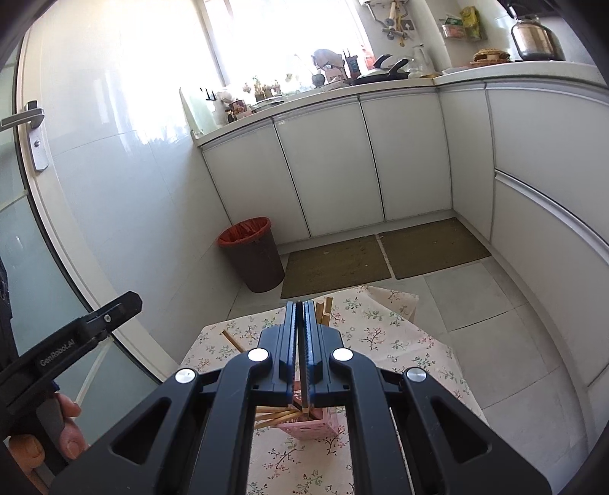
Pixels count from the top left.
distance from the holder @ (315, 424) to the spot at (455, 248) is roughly 1019 mm
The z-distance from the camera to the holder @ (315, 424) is 241 mm.
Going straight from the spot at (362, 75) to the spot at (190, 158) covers 982 mm.
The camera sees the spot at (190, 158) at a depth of 952 mm.
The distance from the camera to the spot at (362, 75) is 957 mm.
